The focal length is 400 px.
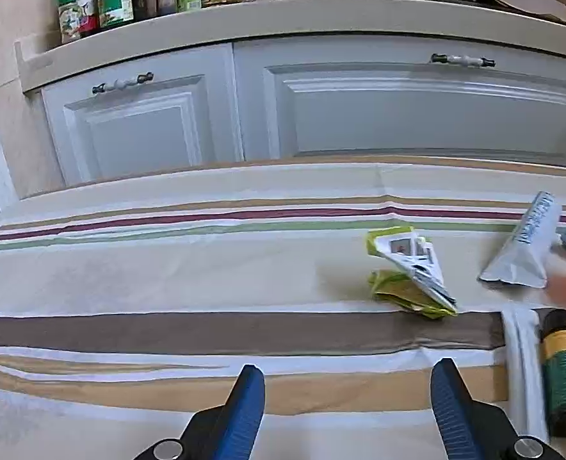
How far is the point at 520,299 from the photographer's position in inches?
8.03

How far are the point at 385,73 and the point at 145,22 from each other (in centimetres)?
42.0

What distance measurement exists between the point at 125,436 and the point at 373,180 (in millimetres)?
293

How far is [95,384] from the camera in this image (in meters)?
0.185

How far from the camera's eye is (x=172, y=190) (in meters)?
0.382

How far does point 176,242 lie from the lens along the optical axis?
11.71 inches

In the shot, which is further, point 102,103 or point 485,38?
point 102,103

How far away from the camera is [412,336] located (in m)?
0.193

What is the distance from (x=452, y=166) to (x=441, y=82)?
1.098 ft

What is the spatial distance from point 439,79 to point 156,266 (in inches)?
23.06

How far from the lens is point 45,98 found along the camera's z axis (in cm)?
63.1

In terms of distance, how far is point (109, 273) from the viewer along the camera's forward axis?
0.892 feet

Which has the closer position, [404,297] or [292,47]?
[404,297]

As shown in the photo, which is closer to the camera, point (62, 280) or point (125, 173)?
point (62, 280)

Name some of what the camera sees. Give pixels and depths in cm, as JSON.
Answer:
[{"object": "tabletop", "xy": [98, 332], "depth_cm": 22.0}]

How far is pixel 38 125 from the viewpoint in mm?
656

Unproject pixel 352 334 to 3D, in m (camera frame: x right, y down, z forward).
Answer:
(0.036, 0.055, 0.199)

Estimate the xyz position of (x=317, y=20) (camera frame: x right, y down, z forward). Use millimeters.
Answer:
(42, -341, 571)
